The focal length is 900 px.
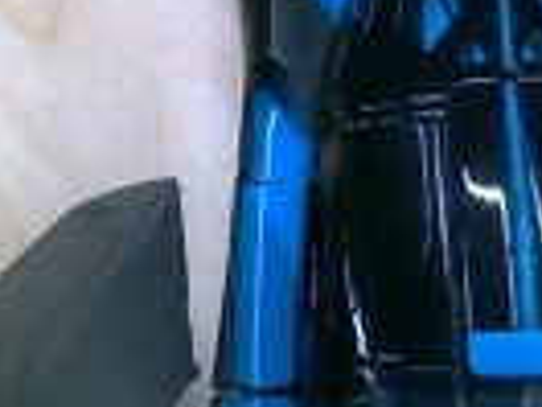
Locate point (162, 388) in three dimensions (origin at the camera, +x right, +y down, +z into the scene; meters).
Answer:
(-0.010, 0.018, 0.092)

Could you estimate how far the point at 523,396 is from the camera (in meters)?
0.08

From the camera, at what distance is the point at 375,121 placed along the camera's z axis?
97 millimetres

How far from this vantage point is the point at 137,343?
0.09 meters

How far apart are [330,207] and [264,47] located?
0.078 ft

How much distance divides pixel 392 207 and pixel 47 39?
0.258 ft

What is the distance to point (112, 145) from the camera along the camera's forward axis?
5.44 inches

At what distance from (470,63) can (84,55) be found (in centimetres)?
7.2

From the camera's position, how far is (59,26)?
15.0cm

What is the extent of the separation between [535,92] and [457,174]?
0.01 meters

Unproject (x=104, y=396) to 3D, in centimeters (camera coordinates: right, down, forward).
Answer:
(-1.4, 1.6, 8.0)

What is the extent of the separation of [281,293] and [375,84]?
0.03m

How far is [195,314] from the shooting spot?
0.364 feet

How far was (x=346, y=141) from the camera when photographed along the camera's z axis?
9.7 centimetres

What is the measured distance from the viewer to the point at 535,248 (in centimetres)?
8.6

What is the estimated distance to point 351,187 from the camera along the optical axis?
0.10 m

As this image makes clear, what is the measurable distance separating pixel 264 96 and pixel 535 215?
3.6 cm

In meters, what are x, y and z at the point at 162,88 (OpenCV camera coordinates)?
(-0.016, -0.018, 0.141)
